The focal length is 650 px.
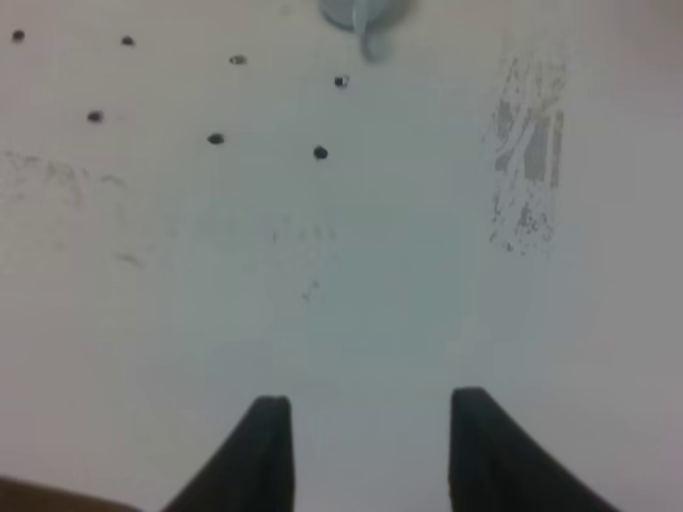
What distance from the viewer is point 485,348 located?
0.37 m

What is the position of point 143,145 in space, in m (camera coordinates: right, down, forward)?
(-0.131, -0.074, 0.429)

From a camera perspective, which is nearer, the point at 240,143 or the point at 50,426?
the point at 50,426

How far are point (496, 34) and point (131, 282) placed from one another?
0.32 m

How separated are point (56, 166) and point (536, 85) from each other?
1.087 feet

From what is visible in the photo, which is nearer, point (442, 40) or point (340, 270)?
point (340, 270)

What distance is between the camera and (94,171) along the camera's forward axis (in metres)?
0.42

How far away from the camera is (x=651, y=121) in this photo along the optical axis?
45.7 cm

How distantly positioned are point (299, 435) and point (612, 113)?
309 millimetres

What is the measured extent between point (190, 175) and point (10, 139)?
12.0 cm

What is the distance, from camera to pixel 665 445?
348mm

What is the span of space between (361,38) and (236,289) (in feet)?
0.72

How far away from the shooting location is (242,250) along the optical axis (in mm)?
395

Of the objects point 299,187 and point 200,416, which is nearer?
point 200,416

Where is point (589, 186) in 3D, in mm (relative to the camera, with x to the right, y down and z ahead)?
(161, -47, 428)

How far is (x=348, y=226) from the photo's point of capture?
1.332ft

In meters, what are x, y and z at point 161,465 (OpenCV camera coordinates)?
(-0.093, 0.106, 0.334)

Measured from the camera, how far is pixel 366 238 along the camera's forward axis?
0.40 metres

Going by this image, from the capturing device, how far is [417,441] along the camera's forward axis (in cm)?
34.4

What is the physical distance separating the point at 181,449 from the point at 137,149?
19.8cm

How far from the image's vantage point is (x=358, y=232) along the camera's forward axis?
0.41m
